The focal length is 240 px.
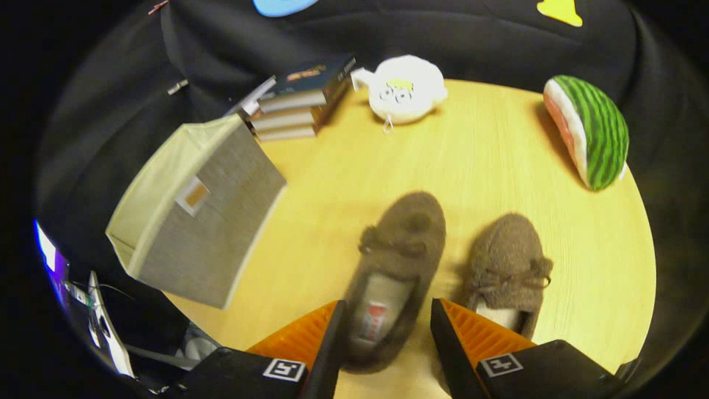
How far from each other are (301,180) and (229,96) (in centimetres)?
88.7

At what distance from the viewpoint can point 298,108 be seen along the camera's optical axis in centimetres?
43.3

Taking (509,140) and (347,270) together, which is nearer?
(347,270)

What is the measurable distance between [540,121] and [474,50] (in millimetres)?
363

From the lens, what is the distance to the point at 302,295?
0.279 m

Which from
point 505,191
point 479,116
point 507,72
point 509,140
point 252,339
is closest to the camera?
point 252,339

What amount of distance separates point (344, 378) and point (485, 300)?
186 mm

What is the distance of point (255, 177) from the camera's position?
0.353m

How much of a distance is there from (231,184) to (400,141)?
0.302m

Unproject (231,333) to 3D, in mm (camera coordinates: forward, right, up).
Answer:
(266, -191, -218)

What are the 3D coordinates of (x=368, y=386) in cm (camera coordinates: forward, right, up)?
(18.5, 0.4, -23.2)

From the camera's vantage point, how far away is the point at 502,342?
7.3 cm

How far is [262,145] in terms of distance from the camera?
528 millimetres

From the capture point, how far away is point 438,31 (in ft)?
1.682

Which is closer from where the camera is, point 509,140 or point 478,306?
point 478,306

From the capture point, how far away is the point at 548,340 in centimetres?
15.2

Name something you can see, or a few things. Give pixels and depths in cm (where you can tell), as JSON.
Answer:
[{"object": "round wooden table", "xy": [486, 152], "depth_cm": 35.8}, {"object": "watermelon-slice plush", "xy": [592, 132]}, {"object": "white plush toy", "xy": [405, 89], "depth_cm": 39.1}, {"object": "beige fabric storage box", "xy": [207, 226], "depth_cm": 27.8}]

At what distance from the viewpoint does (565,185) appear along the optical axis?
0.272m
